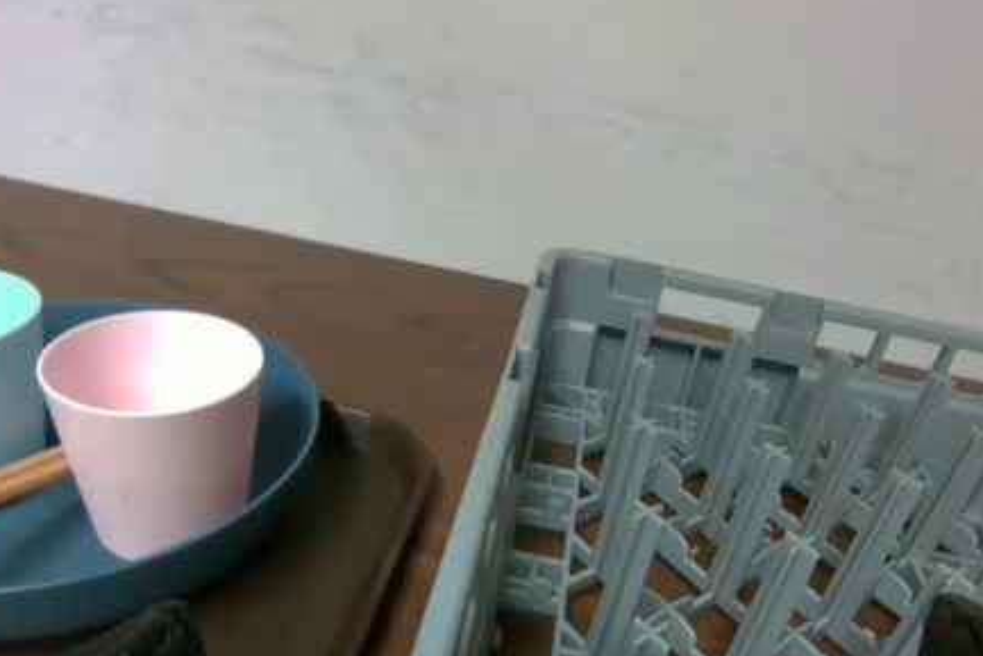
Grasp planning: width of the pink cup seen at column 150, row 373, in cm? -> Approx. 6.8 centimetres
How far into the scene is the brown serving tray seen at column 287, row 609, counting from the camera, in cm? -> Approx. 29.3 centimetres
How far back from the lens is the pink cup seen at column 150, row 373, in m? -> Approx. 0.306 metres
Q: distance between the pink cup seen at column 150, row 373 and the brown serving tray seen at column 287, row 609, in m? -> Approx. 0.114 metres
